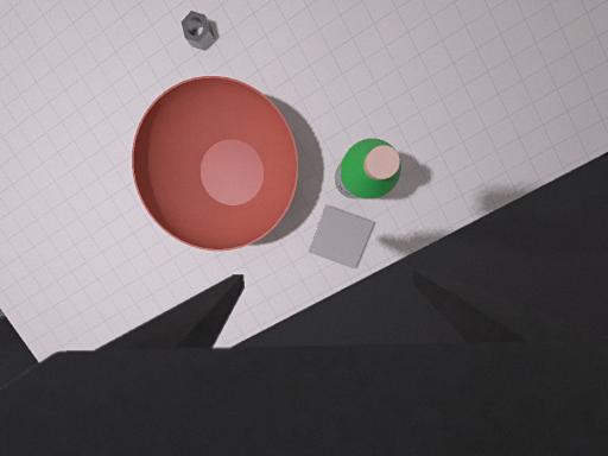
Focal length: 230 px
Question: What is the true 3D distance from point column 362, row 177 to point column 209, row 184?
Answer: about 10.4 inches

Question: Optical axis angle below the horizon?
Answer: about 82°

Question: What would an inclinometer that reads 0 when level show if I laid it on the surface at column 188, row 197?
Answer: about 37°

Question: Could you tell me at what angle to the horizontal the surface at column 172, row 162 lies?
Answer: about 41°

